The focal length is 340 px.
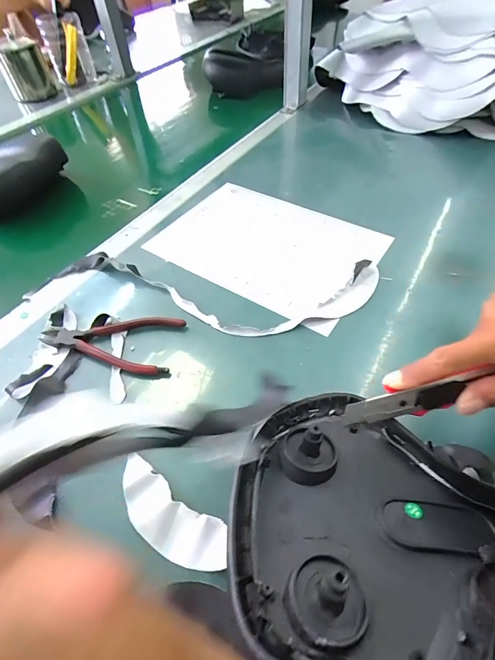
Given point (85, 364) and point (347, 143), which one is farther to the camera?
point (347, 143)

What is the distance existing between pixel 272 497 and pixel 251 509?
0.016 metres

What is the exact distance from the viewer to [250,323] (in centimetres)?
39.0

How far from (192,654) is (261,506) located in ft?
0.396

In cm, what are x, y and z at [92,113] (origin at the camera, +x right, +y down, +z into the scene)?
(-47.7, -67.0, 106.1)

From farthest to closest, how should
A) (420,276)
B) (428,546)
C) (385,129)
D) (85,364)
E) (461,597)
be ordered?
(385,129) > (420,276) > (85,364) > (428,546) > (461,597)

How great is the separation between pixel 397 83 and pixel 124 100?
78.7 cm

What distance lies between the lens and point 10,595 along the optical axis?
0.093 m

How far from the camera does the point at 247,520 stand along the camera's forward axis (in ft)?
0.720

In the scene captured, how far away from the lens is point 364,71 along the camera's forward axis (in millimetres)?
748

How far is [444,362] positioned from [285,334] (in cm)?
18.2

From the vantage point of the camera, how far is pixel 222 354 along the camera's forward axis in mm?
373

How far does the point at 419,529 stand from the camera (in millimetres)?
213

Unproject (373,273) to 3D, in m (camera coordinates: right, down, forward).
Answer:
(0.160, -0.072, 0.437)

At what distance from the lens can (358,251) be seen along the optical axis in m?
0.466

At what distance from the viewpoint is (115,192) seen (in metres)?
1.330

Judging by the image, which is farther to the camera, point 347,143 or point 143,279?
point 347,143

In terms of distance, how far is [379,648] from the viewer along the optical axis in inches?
6.39

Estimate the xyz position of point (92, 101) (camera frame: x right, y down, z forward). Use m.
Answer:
(-0.464, -0.687, 1.030)

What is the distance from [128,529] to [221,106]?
988 millimetres

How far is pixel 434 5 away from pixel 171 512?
0.939m

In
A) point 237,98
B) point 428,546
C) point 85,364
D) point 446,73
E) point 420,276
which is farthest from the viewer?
point 237,98

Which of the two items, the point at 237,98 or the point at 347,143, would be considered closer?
the point at 347,143
